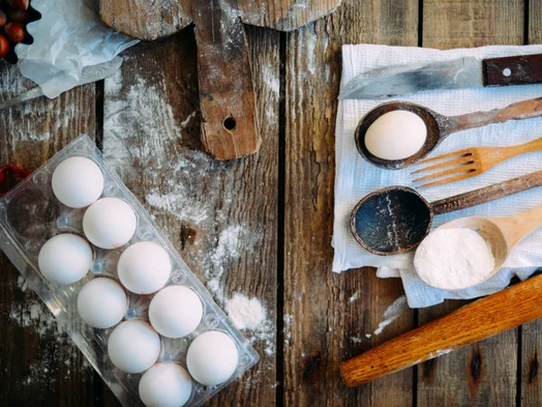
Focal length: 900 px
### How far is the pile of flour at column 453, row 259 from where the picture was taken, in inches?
That's 33in.

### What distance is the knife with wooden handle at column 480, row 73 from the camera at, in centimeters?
It's about 82cm away.

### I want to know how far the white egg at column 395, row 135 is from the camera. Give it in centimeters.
Looks like 79cm.

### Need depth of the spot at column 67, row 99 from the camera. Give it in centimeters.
That's 85cm.

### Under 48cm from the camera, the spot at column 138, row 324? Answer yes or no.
No

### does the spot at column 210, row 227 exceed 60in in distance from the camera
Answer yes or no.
No

